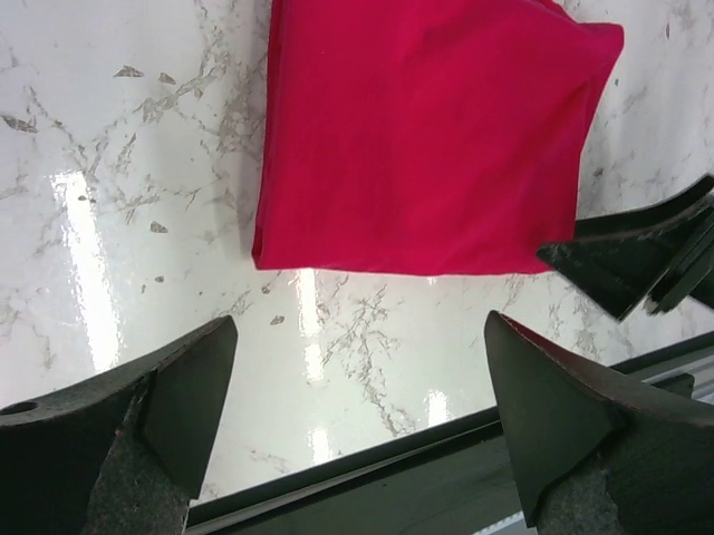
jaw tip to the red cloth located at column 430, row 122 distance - 21.4 cm.
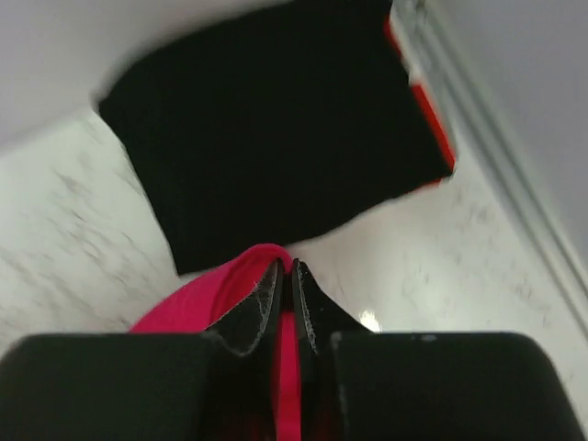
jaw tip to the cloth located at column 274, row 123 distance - 24.5 cm.
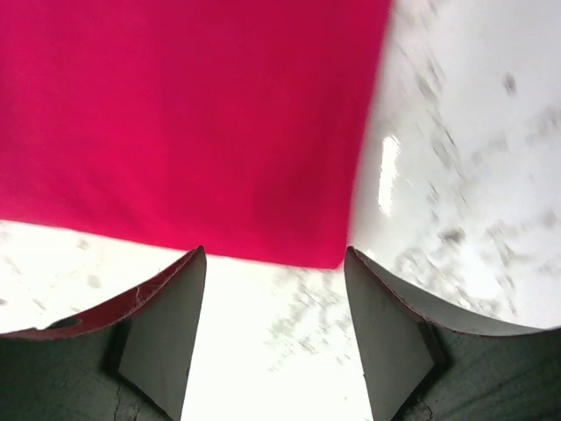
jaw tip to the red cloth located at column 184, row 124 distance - 10.0 cm.
